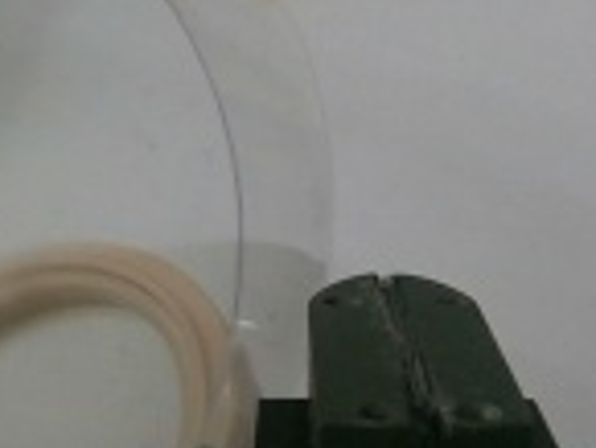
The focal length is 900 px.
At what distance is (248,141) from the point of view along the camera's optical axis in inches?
12.38

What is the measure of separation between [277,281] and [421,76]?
0.089 meters

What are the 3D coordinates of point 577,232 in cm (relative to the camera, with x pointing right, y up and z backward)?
(7.7, -0.2, -24.4)

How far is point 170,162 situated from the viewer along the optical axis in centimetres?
32.1

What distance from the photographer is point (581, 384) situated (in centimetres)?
21.5

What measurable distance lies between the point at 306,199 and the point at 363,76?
2.15 inches

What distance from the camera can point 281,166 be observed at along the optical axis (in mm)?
300

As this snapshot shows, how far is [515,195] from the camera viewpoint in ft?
0.850

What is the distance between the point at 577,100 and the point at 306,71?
97mm

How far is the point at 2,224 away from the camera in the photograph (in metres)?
0.324

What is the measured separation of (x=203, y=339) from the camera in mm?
149

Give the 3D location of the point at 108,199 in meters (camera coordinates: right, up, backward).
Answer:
(-0.066, 0.008, -0.316)

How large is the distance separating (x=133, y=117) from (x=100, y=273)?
0.187 m

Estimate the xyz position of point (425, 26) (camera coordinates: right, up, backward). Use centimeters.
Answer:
(4.5, 6.9, -32.0)

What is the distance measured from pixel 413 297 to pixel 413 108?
0.190 m

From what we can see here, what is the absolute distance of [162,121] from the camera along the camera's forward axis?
1.106 feet

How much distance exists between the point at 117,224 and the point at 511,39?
0.146 metres

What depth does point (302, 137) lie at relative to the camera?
0.306 meters
